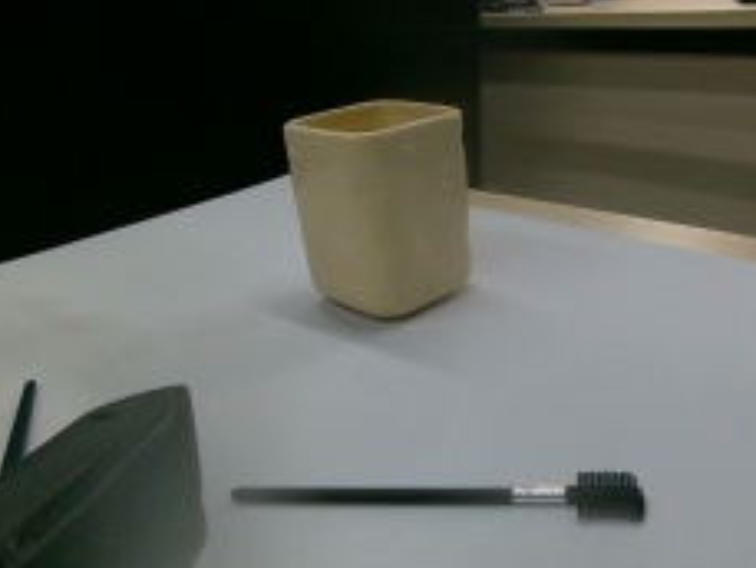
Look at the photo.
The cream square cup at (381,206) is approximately 9.9 cm in width.
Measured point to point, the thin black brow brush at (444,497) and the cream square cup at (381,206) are 17.7 cm apart.
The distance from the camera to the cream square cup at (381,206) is 38.7 cm.
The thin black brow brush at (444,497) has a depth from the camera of 28.1 cm.
